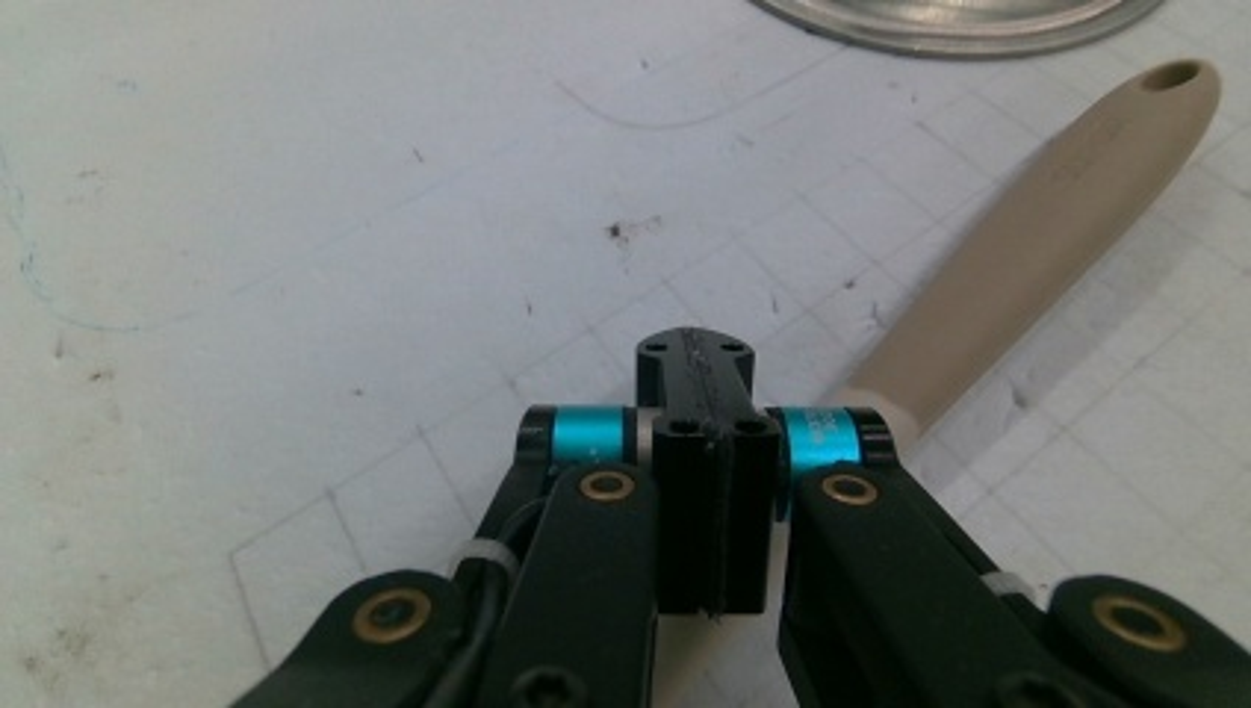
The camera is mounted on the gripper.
Looking at the handle, how wide is it?
[A] 8.6 cm
[B] 4.5 cm
[C] 16.6 cm
[D] 2.3 cm
[D] 2.3 cm
